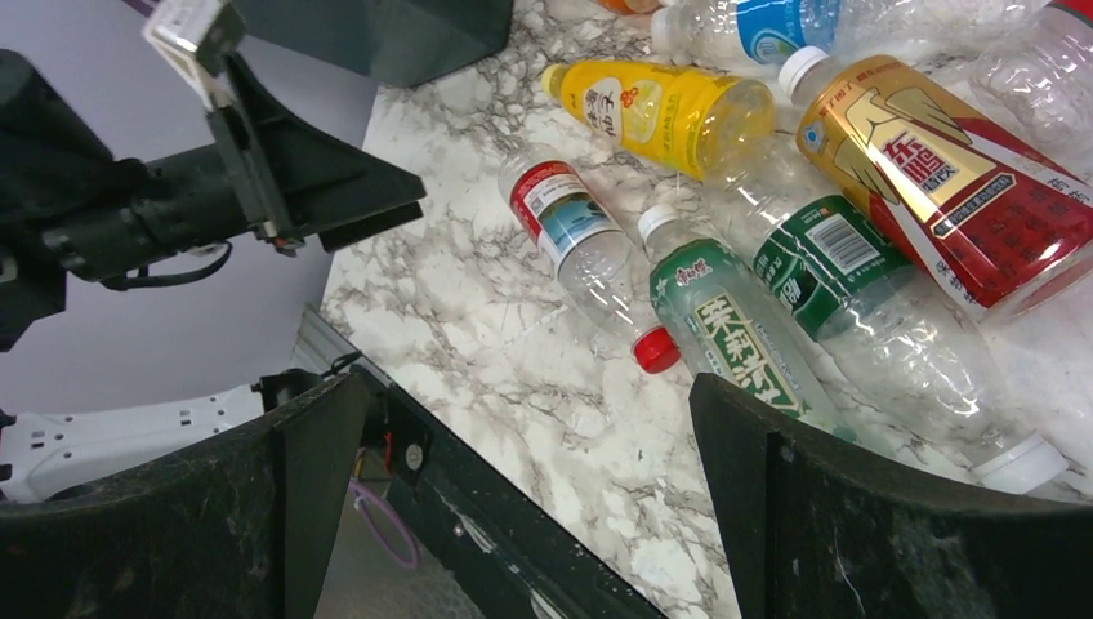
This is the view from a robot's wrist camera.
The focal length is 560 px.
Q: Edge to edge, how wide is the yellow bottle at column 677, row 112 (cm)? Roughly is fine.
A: It's about 6 cm across.
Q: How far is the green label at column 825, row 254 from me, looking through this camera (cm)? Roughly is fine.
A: The depth is 29 cm.
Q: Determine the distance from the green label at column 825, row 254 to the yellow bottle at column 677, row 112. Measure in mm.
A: I get 131 mm.
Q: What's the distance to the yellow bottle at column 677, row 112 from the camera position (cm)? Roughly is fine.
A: Its depth is about 35 cm.
